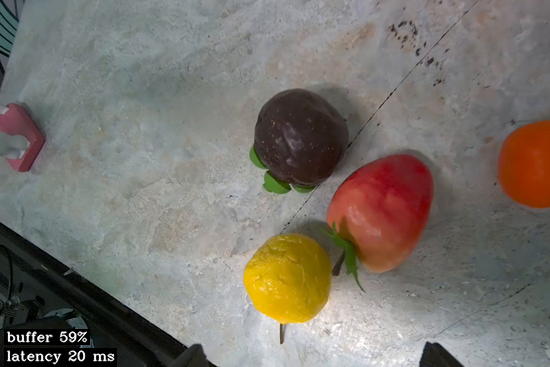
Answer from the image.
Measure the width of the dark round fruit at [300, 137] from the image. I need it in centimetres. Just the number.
5.5
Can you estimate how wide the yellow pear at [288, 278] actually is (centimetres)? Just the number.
5.3
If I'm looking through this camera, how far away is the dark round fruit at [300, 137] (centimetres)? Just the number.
14.4
